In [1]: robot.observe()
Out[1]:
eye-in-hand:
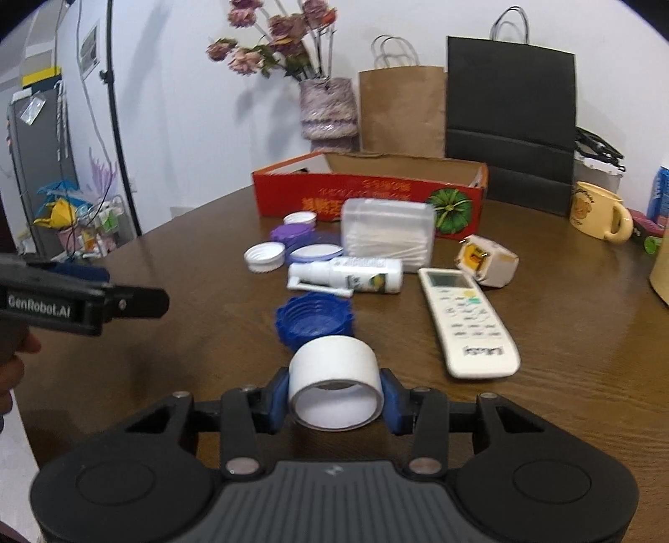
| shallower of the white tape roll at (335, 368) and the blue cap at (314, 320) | the white tape roll |
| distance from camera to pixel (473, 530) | 3.7 centimeters |
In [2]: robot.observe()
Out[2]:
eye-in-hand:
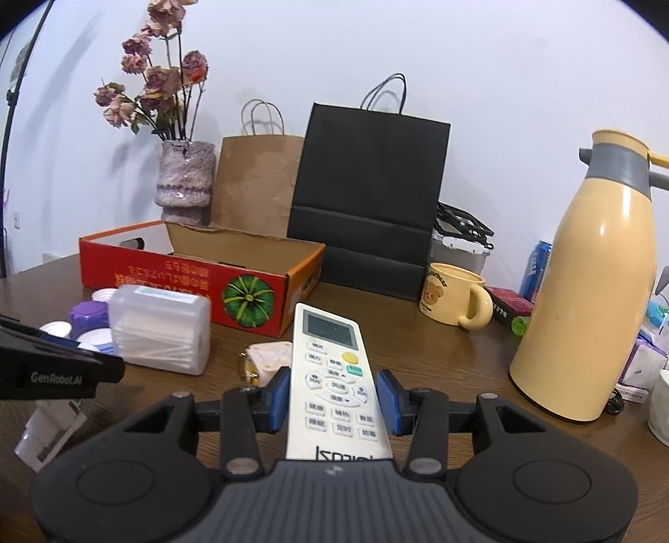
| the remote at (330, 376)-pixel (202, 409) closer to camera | pixel (202, 409) |
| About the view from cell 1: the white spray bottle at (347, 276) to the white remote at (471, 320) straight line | 10.8 centimeters |
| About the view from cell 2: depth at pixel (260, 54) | 55.0 centimeters |
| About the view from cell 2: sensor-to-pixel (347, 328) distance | 19.2 centimeters |
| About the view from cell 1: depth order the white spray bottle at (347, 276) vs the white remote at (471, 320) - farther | the white spray bottle |
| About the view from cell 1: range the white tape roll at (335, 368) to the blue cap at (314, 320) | 11.0 centimeters |
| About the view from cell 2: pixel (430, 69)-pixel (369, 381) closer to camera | pixel (369, 381) |
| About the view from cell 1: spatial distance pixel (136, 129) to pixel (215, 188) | 65.9 centimeters |
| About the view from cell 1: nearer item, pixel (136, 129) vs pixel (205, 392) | pixel (205, 392) |
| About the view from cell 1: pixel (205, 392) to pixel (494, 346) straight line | 18.7 centimeters |
